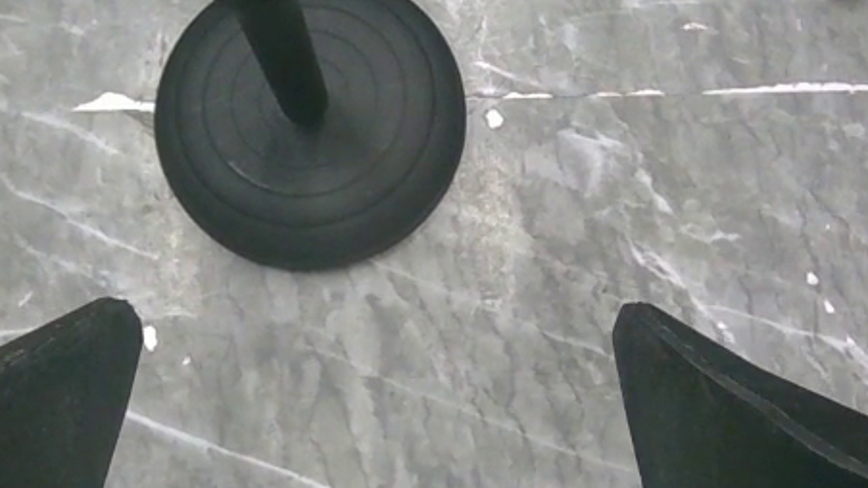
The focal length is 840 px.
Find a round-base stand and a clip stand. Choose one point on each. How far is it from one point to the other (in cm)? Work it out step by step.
Round-base stand: pixel (310, 198), depth ≈ 28.4 cm
Clip stand: pixel (310, 102), depth ≈ 26.9 cm
Offset across the image ≈ 3.1 cm
Depth offset = 28.4 - 26.9 = 1.5 cm
Total distance = √(offset across the image² + depth offset²) = √(3.1² + 1.5²) = 3.4 cm
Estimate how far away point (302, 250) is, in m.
0.28
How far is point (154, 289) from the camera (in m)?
0.29
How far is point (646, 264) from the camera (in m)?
0.29
